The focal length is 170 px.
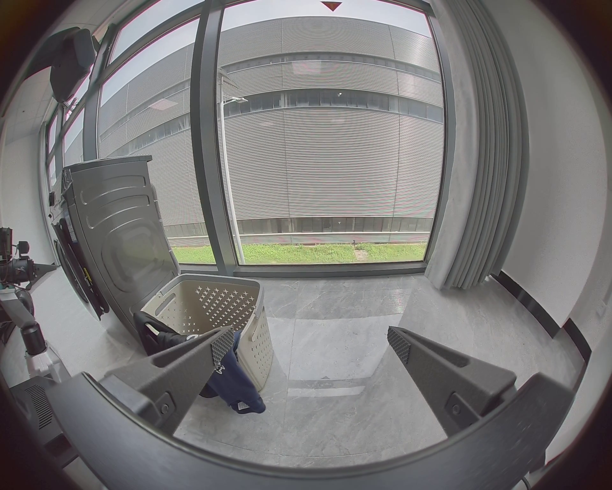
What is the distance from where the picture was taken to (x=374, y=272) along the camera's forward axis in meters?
1.087

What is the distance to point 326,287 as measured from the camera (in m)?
1.015

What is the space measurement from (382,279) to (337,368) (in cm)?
68.5

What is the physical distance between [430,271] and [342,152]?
931 mm

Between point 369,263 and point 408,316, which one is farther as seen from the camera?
point 369,263

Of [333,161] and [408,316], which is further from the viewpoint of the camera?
[333,161]

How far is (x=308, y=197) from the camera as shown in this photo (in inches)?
38.46

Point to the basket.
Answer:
(211, 307)

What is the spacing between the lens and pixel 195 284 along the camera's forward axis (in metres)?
0.552

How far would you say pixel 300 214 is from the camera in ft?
3.352

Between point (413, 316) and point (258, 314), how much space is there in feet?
2.579

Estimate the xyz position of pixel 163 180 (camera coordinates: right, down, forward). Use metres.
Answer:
(-1.013, -0.457, 0.903)

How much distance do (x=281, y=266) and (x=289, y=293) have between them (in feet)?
0.790

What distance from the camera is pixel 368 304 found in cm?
85.6

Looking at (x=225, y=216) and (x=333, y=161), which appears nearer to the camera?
(x=333, y=161)

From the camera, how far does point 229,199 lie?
0.983 m

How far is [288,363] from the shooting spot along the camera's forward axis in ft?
1.889

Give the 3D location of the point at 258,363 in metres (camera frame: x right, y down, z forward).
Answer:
(-0.145, 0.362, 0.431)
